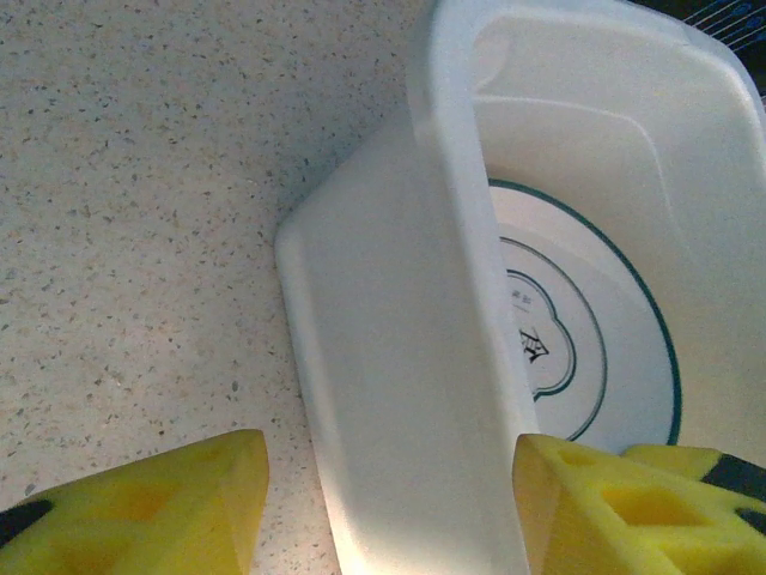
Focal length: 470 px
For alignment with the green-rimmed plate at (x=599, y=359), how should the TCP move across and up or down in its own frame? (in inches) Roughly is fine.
right by 4 inches; down by 3 inches
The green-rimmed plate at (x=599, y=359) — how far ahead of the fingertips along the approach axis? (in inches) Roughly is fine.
5 inches
